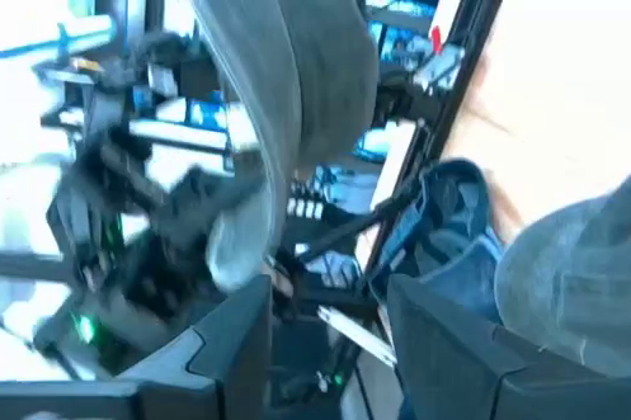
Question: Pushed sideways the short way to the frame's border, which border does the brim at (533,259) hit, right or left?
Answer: right

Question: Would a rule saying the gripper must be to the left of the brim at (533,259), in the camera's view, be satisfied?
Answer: yes

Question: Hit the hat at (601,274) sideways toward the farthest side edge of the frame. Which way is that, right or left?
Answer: left

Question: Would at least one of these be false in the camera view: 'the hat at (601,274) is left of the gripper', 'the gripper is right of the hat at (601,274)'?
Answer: yes

